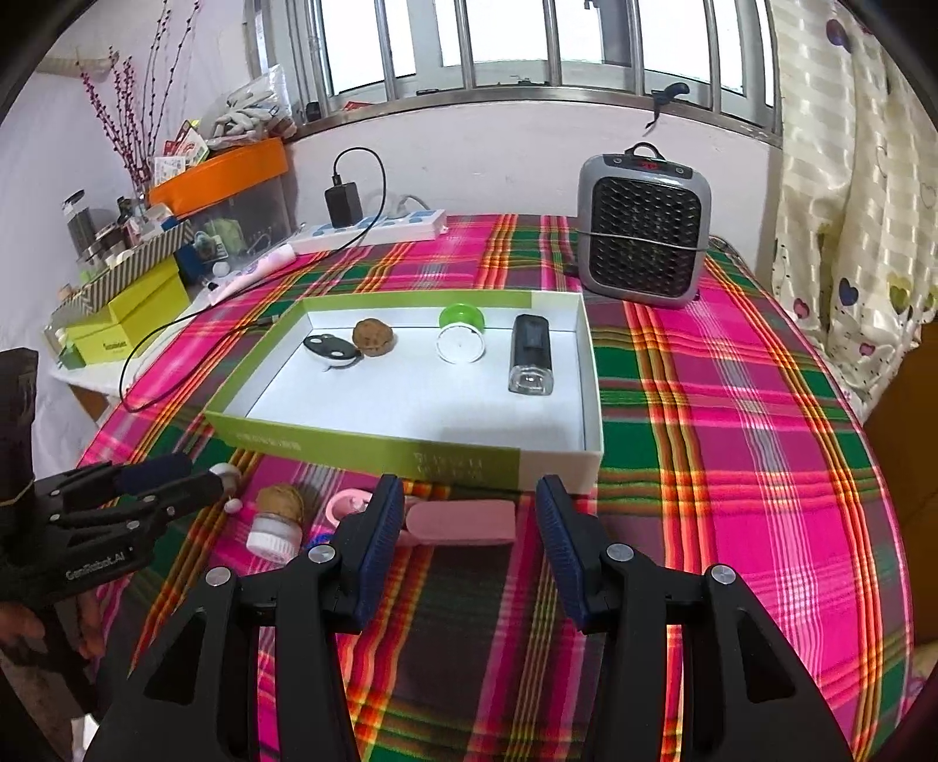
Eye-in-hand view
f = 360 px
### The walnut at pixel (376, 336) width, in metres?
About 0.029 m across.

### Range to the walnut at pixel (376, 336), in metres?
Maybe 0.258 m.

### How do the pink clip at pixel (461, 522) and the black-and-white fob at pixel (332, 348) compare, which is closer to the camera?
The nearer one is the pink clip.

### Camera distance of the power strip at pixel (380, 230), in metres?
It's about 0.461 m away.

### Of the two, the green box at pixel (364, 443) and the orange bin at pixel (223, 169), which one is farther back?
the orange bin

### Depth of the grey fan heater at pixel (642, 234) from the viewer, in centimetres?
Approximately 25.1 cm.

